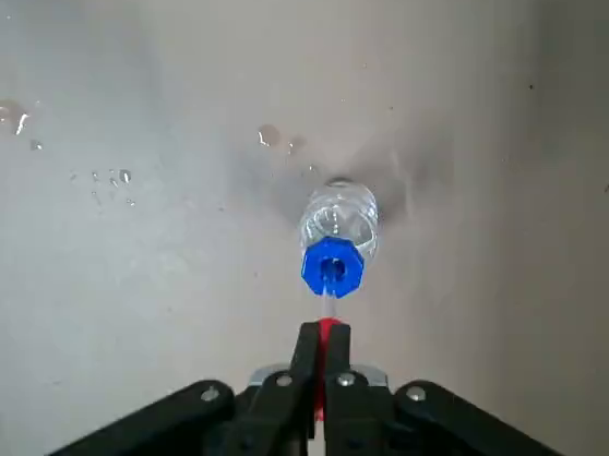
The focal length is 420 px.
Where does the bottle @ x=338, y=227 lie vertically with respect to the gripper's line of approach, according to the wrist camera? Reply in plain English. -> About 2.3 cm up.
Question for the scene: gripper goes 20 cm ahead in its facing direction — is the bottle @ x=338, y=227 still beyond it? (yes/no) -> No
